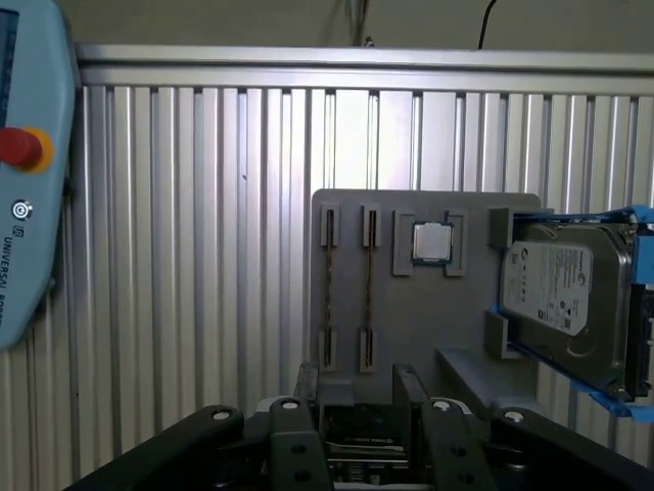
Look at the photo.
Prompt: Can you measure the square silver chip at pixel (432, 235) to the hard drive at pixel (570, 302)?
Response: I get 0.120 m.

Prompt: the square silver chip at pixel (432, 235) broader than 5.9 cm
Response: no

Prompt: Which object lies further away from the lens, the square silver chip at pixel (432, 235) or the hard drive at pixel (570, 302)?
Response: I'd go with the square silver chip.

